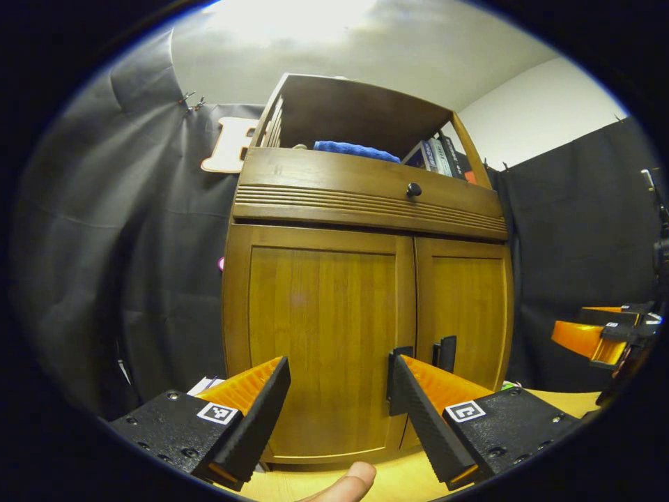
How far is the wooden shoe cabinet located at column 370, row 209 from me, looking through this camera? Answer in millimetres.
326
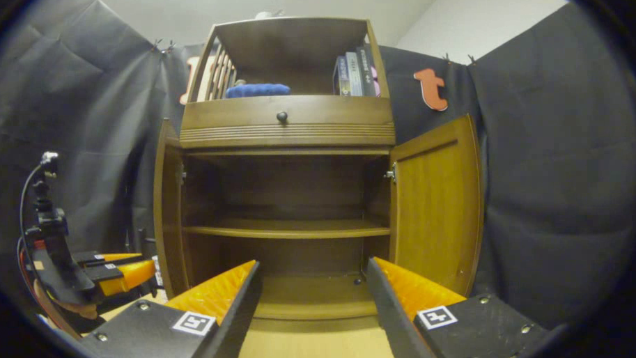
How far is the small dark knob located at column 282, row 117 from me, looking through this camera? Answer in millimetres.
501
